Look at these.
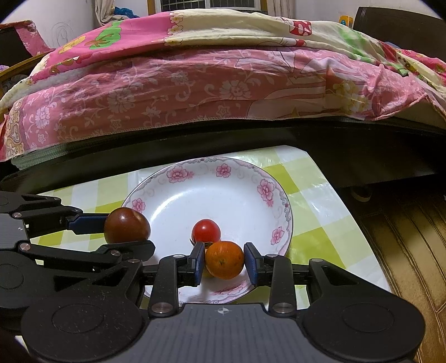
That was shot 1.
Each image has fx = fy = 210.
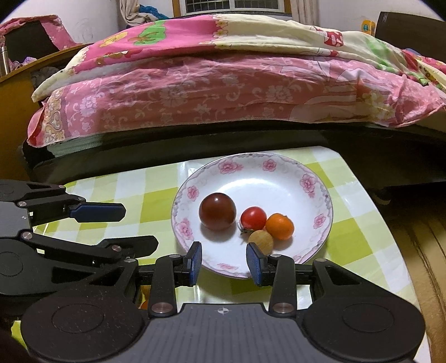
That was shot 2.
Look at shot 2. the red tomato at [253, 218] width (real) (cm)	2.8
